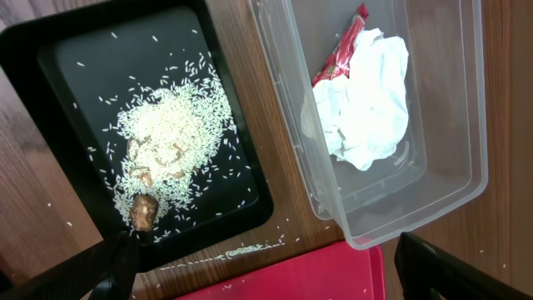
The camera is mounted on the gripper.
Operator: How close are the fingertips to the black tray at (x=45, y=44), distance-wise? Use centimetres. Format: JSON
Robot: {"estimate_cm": 30.7}
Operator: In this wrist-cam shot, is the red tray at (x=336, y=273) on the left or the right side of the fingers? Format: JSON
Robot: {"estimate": "right"}
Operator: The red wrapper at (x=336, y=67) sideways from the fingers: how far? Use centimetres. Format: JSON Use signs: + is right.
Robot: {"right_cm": 8.1}
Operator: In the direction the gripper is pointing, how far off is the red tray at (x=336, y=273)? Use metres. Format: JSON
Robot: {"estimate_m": 0.223}
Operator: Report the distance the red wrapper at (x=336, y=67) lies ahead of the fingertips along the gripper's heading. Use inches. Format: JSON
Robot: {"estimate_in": 10.0}
